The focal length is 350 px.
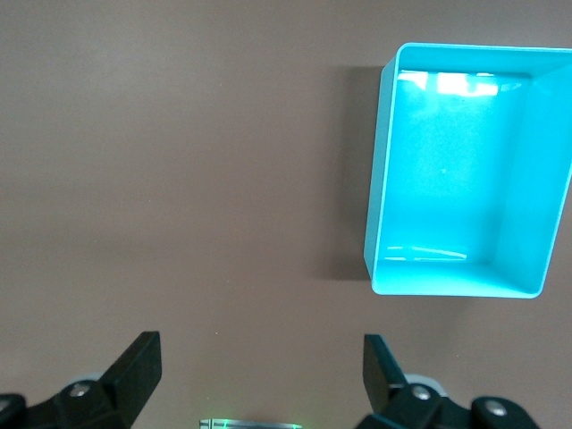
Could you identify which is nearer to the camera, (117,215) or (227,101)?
(227,101)

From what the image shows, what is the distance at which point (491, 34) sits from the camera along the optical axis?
484mm

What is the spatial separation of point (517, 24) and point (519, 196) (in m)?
0.241

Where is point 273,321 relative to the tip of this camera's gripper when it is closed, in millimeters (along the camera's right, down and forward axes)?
(-14, 123, 436)

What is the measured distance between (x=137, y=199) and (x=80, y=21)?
0.260 metres

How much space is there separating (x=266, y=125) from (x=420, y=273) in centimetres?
32.3

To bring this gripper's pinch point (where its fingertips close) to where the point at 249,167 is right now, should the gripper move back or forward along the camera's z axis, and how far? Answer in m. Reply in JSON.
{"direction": "forward", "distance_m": 0.367}

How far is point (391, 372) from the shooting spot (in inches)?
4.58

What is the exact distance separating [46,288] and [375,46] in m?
0.654

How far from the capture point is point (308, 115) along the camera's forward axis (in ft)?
1.679

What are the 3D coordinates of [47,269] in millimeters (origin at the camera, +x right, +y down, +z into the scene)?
(-402, 90, 573)

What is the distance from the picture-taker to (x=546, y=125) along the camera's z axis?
46.3 centimetres

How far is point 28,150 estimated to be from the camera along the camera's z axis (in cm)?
52.3

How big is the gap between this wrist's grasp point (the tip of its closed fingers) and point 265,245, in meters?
0.401

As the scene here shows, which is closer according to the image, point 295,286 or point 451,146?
point 451,146

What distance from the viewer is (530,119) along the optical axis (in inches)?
19.36

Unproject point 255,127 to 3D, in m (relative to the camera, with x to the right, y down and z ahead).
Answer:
(-0.049, -0.132, 0.516)

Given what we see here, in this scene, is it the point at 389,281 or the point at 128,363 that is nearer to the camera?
the point at 128,363

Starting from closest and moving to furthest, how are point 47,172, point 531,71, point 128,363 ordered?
point 128,363, point 531,71, point 47,172

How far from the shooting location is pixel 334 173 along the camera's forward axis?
0.534m

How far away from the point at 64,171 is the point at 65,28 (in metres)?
0.203

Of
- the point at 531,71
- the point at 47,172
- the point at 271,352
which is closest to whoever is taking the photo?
the point at 531,71

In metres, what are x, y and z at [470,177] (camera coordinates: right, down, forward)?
(0.281, -0.059, 0.530)

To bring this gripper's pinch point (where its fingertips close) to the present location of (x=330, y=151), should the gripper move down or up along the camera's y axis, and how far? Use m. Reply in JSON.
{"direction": "up", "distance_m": 0.157}

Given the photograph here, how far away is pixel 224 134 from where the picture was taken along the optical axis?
518 mm

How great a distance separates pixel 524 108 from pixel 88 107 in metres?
0.641

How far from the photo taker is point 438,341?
610mm
